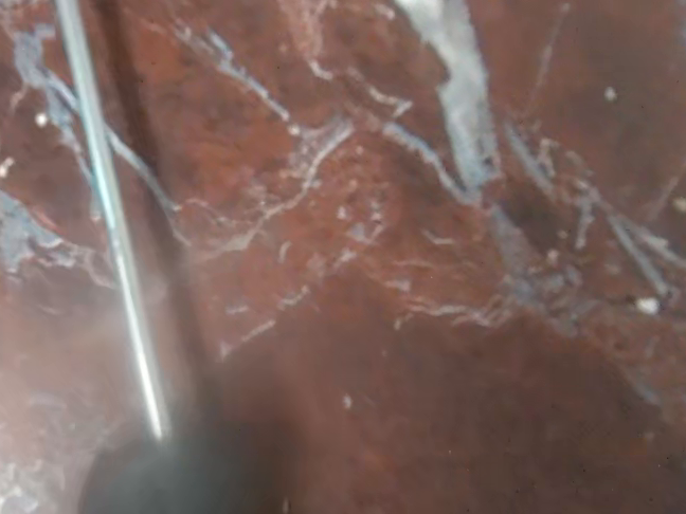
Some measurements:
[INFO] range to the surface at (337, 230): 10.1 centimetres
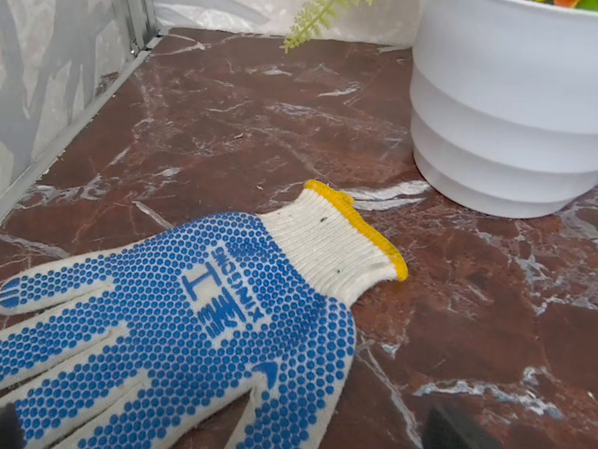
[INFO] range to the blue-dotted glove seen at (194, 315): 20.4 centimetres
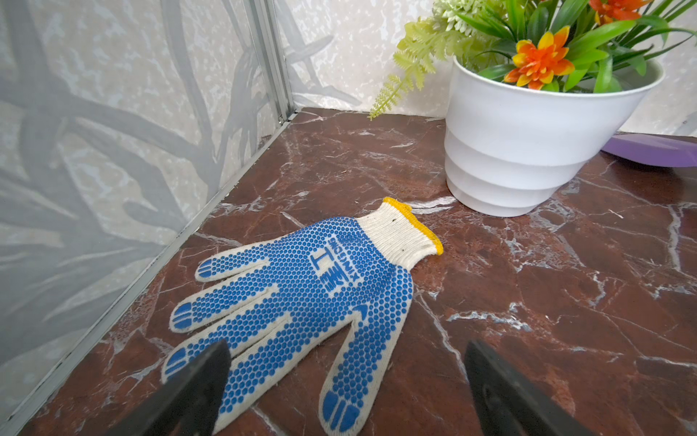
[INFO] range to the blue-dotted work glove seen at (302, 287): 19.6 centimetres
